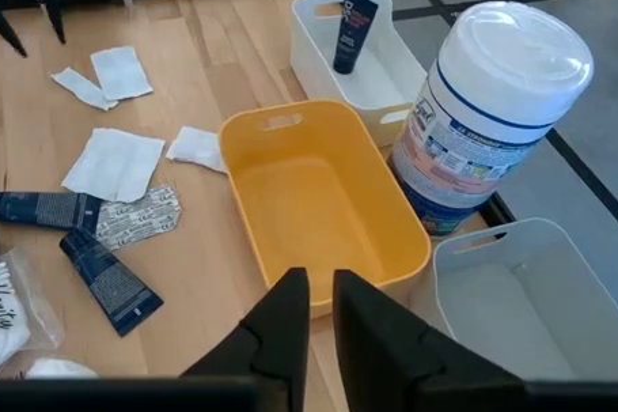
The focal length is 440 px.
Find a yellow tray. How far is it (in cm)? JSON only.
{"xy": [329, 216], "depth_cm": 46.7}
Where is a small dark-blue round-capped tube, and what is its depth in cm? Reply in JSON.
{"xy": [359, 7], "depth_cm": 51.8}
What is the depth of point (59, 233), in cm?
42.4
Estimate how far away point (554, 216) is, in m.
1.595
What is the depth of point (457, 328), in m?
0.421
